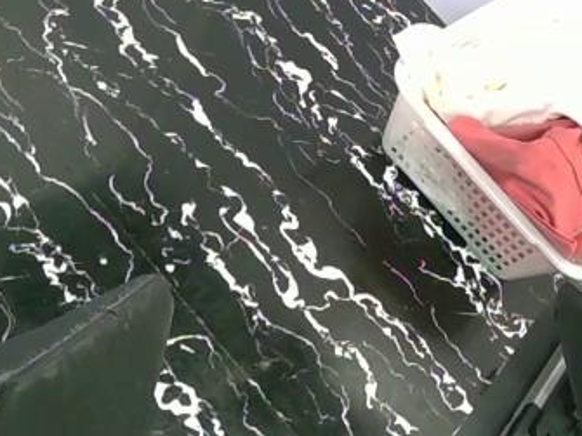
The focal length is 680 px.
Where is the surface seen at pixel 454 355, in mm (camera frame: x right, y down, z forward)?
(149, 125, 605)

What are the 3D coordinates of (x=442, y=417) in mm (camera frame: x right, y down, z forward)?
(129, 171, 569)

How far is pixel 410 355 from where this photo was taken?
585mm

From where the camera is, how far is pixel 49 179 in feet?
1.75

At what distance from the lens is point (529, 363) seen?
25.08 inches

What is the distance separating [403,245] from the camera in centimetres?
64.2

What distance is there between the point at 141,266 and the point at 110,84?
17.0cm

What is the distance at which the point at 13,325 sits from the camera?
1.552 feet

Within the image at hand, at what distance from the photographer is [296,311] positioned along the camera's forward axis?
56.1cm

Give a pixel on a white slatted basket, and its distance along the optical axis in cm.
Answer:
(482,204), 60.8 cm

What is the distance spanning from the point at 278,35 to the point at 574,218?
35.0 centimetres

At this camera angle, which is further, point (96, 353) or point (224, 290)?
point (224, 290)

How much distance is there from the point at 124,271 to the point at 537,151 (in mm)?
338

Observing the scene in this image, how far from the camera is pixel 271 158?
626 millimetres

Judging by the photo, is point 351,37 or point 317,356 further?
point 351,37

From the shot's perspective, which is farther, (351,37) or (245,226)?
(351,37)

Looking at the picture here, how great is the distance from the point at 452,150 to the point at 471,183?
0.143 feet

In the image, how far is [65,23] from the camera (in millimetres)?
607
